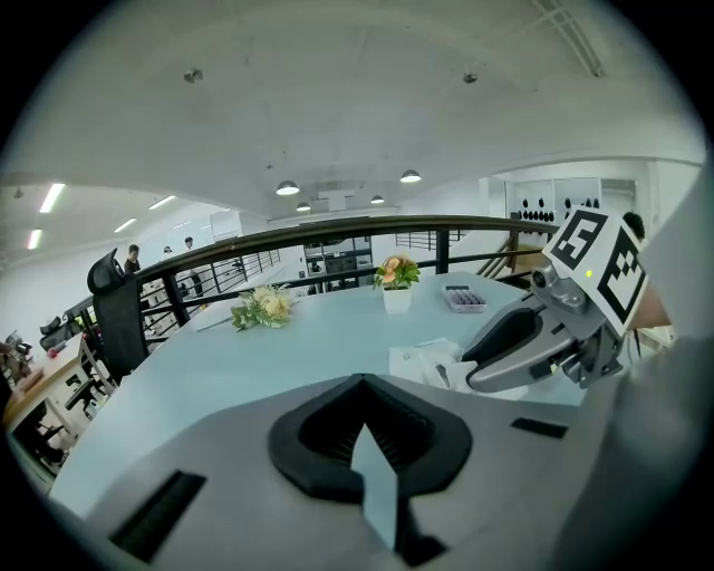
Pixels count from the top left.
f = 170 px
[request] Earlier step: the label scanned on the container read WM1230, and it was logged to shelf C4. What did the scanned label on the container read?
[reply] It read WM1230.
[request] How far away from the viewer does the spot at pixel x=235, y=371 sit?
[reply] 0.25 m.
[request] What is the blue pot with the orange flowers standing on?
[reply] The pot is white, not blue, and it stands on the pale table.
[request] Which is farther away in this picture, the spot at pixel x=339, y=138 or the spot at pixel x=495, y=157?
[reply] The spot at pixel x=339, y=138.
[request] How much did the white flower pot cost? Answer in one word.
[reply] Unknown
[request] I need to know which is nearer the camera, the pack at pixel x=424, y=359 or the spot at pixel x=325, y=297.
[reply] The pack at pixel x=424, y=359.
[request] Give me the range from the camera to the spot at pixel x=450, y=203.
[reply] 4.07 m.
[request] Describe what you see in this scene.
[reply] A gripper is in the foreground over a pale blue-green table, and a second gripper carrying black-and-white markers is on the right, near some white material. The table also holds a bouquet, orange flowers in a white pot and a clear container. Behind it are a dark railing and a large white room with ceiling lights, and a few people are in the background.
